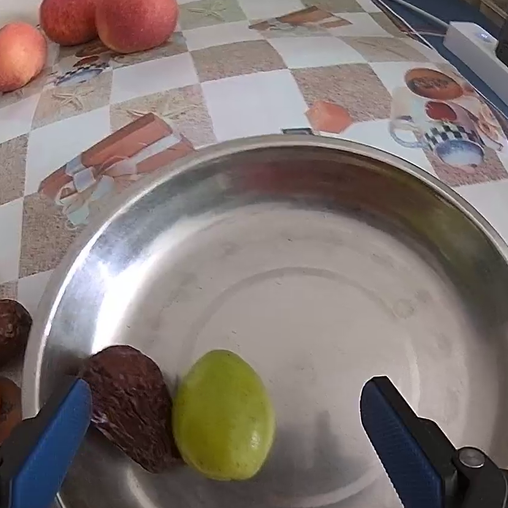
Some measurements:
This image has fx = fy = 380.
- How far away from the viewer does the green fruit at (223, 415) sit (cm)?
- That's 13.1 centimetres.
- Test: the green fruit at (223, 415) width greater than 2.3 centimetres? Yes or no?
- Yes.
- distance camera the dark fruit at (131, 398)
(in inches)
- Close to 5.6 inches.
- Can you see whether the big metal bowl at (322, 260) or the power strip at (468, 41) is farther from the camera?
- That would be the power strip.
